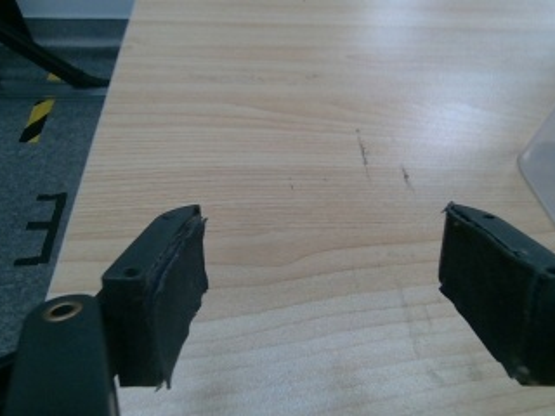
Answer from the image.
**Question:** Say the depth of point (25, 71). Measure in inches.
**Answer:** 47.5

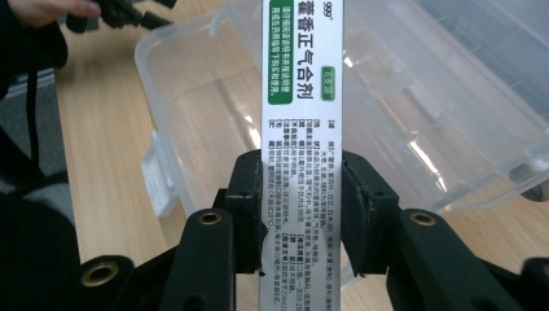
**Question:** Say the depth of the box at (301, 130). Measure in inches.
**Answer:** 3.7

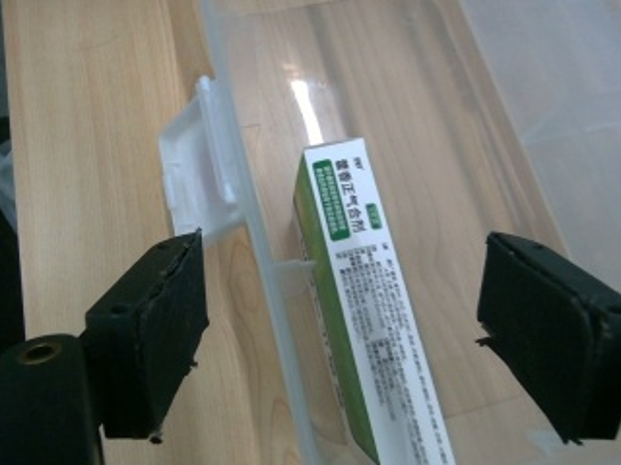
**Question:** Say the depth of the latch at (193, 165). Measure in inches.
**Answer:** 8.5

